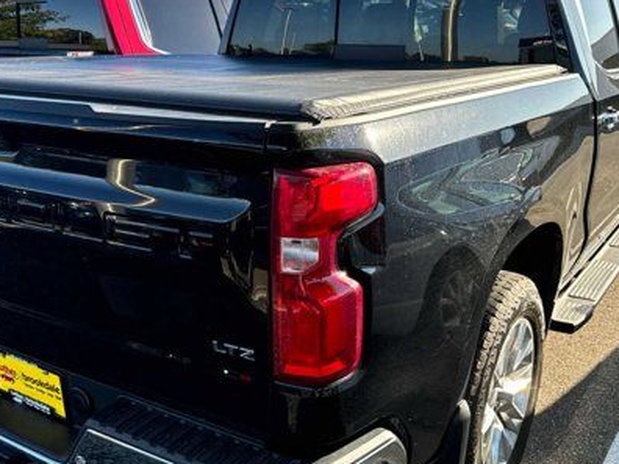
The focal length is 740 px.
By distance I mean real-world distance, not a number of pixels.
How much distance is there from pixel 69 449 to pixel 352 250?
41.6 inches

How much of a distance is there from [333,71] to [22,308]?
4.98 ft

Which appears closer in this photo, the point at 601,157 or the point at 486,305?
the point at 486,305

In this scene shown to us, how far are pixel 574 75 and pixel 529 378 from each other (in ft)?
4.25

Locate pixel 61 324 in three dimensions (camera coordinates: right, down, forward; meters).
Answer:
(-0.70, 0.26, 2.08)

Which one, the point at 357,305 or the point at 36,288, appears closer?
the point at 357,305

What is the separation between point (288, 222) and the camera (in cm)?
162

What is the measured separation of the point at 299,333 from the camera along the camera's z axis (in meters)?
1.68

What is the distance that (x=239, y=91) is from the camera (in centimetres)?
196

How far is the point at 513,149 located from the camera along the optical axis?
2.38 m

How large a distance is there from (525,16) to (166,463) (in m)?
2.55

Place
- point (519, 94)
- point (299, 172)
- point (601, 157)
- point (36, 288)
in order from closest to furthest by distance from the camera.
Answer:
1. point (299, 172)
2. point (36, 288)
3. point (519, 94)
4. point (601, 157)

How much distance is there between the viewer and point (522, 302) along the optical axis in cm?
247

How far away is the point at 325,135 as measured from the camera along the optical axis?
1641 millimetres

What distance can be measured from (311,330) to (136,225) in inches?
19.5

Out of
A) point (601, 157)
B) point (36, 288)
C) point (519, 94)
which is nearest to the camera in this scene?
point (36, 288)

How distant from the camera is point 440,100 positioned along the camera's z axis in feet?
6.89

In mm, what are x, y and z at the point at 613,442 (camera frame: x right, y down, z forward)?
(1306, 906, 3161)

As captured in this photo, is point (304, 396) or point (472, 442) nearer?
point (304, 396)

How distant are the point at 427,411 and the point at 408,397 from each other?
13cm

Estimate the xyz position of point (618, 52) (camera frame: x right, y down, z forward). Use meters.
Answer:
(1.66, -0.97, 4.00)

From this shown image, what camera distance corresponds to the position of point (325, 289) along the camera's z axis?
1.67 meters

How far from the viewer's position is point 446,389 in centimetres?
210
